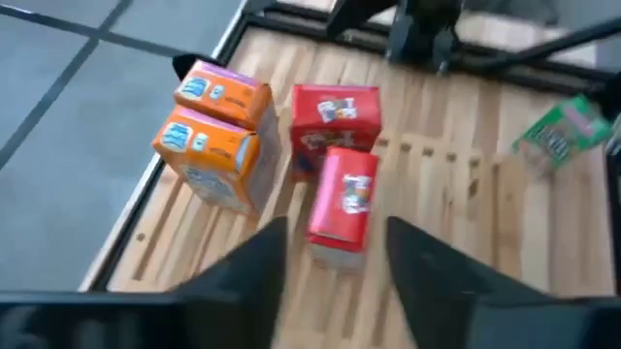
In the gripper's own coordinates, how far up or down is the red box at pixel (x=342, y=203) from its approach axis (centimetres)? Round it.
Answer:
3 cm down
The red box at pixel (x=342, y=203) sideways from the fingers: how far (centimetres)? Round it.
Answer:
1 cm to the right
